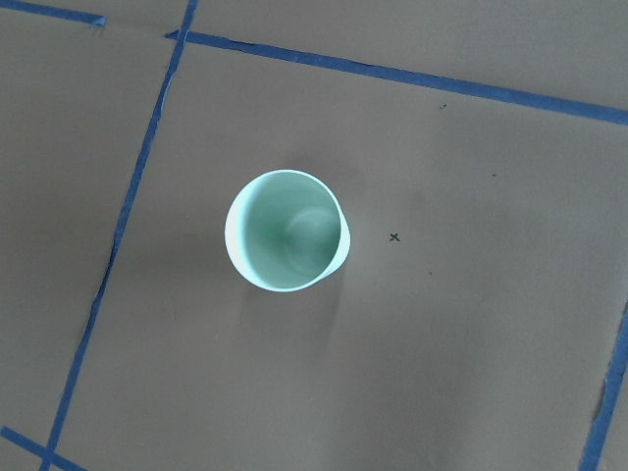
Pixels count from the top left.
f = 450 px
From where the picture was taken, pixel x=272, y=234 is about 14 inches away.
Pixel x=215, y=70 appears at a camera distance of 16 inches.
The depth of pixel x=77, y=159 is 17 inches.
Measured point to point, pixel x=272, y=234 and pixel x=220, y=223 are 2 inches apart.
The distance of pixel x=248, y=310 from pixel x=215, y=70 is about 8 inches.
